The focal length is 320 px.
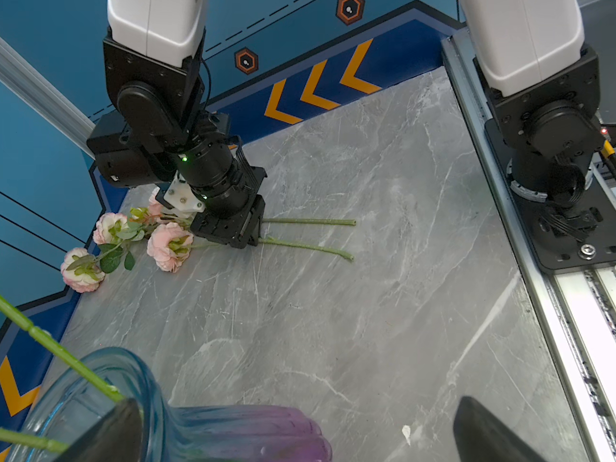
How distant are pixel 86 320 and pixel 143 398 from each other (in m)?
0.527

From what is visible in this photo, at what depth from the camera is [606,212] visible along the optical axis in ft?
0.990

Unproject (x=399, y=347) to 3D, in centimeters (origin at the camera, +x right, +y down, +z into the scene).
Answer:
(9.0, 10.7, 32.3)

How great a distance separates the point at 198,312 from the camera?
45.7 cm

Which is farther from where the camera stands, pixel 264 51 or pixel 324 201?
pixel 264 51

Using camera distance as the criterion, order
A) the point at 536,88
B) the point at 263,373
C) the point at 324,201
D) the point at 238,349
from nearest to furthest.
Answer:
the point at 536,88 < the point at 263,373 < the point at 238,349 < the point at 324,201

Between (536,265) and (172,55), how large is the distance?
35.5 cm

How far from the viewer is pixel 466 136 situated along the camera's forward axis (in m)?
0.423

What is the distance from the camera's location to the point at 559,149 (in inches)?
9.94

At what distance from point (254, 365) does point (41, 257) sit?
1.650ft

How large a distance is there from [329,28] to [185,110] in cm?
37.4

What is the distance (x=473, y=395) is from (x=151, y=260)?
1.702ft

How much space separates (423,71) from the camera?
58.7 centimetres

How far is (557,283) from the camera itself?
11.76 inches

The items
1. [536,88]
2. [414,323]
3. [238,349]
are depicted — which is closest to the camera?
[536,88]

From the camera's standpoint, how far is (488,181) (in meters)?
0.377

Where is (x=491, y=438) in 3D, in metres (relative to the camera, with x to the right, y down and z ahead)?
(0.045, 0.047, 0.080)

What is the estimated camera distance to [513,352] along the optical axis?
0.928 ft

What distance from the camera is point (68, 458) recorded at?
68 millimetres

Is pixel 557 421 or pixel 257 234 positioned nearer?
pixel 557 421

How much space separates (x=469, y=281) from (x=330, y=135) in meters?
0.316

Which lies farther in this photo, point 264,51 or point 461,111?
point 264,51

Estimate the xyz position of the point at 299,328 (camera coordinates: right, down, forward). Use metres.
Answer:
(-0.011, 0.107, 0.380)
